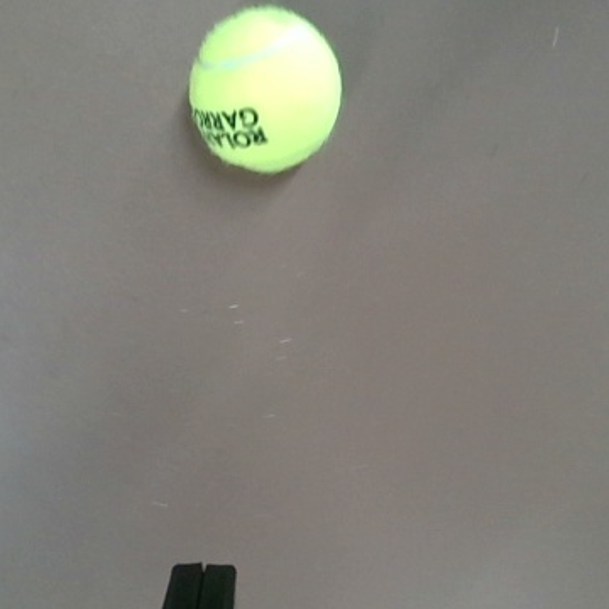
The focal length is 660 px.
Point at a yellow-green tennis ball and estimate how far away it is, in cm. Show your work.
Pixel: (264, 95)
Edge pixels: (241, 167), (289, 10)
Apparent size = √((289 − 241)² + (167 − 10)²) = 164 px
True size ≈ 6.7 cm
Distance = focal length × true size / apparent size = 660 × 6.7 / 164 = 27.0 cm
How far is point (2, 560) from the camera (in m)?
0.390
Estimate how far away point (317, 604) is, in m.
0.437
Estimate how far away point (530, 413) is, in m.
0.412
